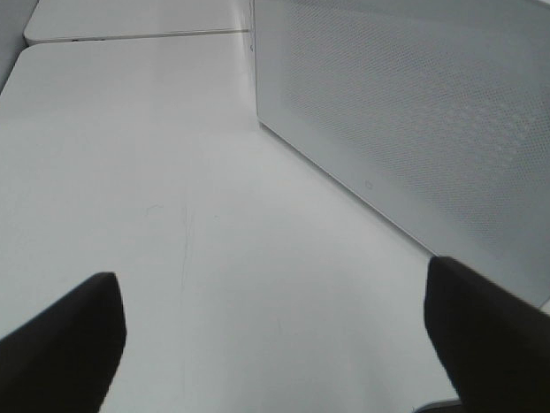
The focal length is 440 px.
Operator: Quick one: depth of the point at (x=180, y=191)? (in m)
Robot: Its depth is about 0.481 m.
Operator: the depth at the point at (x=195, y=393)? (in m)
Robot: I'd say 0.349 m.
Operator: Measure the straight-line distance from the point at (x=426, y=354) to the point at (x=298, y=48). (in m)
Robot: ~0.292 m
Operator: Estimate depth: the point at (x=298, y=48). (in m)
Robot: Depth: 0.407 m.
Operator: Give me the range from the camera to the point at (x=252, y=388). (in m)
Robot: That's 0.351 m.
